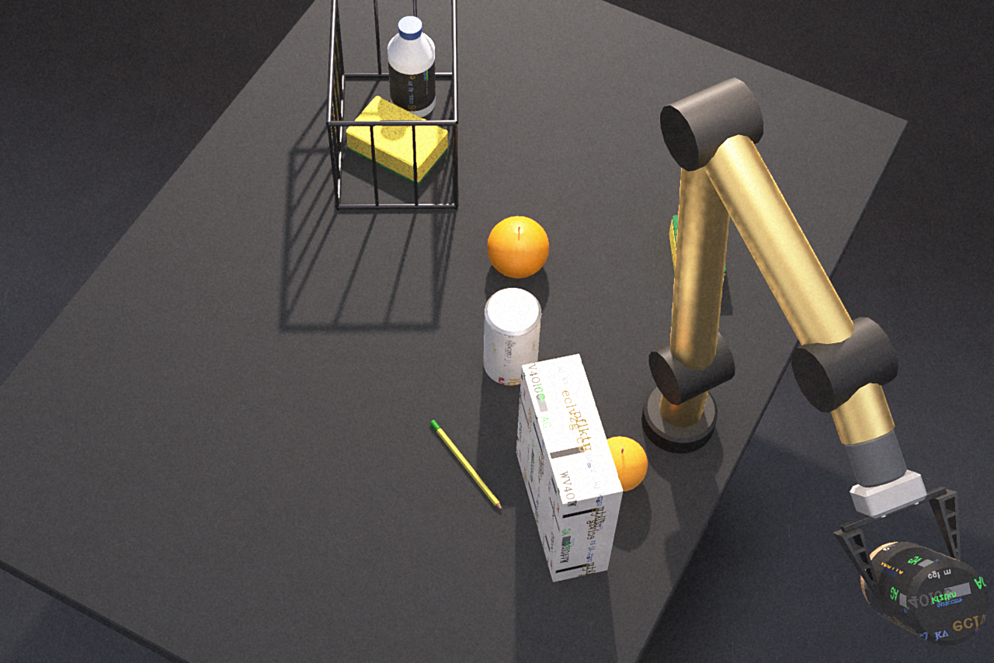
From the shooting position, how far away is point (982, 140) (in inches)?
115.46

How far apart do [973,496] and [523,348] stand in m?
1.05

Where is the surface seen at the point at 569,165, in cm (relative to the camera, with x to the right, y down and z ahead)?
(9.7, -22.1, 208.8)

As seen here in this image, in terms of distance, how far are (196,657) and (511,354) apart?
0.49 m

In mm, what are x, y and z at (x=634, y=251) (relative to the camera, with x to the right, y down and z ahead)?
(176, -103, 2016)

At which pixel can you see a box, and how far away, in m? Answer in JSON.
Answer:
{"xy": [567, 467], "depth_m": 1.621}

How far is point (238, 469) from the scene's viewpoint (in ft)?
6.03

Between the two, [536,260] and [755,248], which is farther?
[536,260]

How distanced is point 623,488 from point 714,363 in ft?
0.60

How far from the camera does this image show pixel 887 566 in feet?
4.87

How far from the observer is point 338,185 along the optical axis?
2.05 m

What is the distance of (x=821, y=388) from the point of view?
4.757ft

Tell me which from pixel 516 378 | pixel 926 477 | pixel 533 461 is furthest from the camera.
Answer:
pixel 926 477

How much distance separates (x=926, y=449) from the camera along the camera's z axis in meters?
2.58

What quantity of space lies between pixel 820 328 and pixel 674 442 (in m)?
0.42

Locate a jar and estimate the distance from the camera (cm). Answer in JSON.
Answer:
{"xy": [927, 593], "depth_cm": 141.7}

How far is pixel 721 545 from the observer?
2.48 metres

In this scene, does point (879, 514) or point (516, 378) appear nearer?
point (879, 514)

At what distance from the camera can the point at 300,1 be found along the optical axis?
10.129ft
